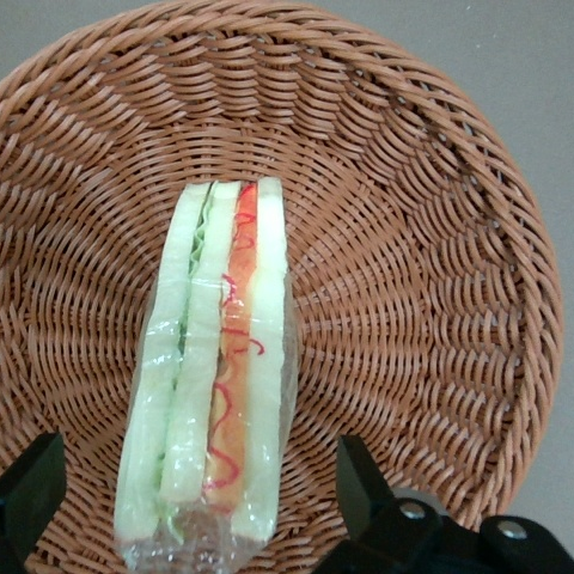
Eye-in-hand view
lateral correction for the wicker basket at (x=428, y=238): right: 0.106 m
lateral correction for the sandwich at (x=212, y=384): right: 0.003 m
the wicker basket at (x=428, y=238) approach depth from the gripper tips: 0.075 m
camera-to-sandwich at (x=212, y=384) distance: 0.150 m
